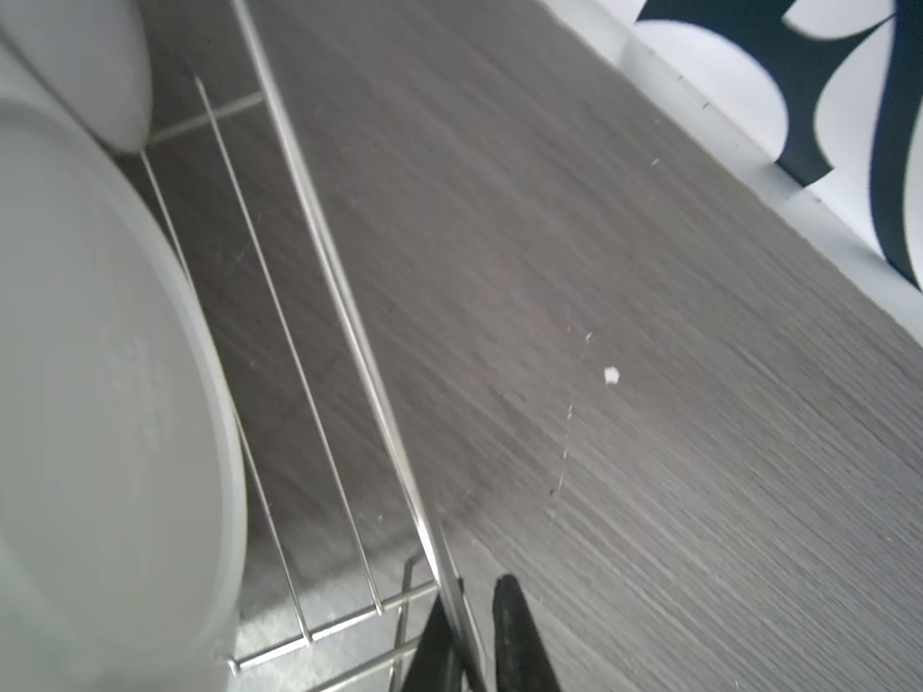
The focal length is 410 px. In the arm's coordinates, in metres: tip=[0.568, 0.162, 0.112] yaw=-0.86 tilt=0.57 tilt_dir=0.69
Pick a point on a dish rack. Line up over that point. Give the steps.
Dish rack: pixel (396, 599)
Where the gripper would land: (477, 502)
Error right in the image ~ -0.035 m
Error up in the image ~ -0.040 m
Image right, in the arm's axes = (cos(yaw), sin(yaw)) = (cos(-0.86), sin(-0.86)) = (0.652, -0.758)
Image up, in the arm's axes = (-sin(yaw), cos(yaw)) = (0.758, 0.652)
Move = error right * image right + error up * image up = -0.035 * (0.652, -0.758) + (-0.040) * (0.758, 0.652) = (-0.053, 0.000) m
Goal = tip + move = (0.568, 0.162) + (-0.053, 0.000) = (0.515, 0.162) m
Distance to move = sqrt((-0.053)**2 + 0.000**2) = 0.053 m
Already lined up (within 0.02 m)? 0.053 >= 0.02, so no
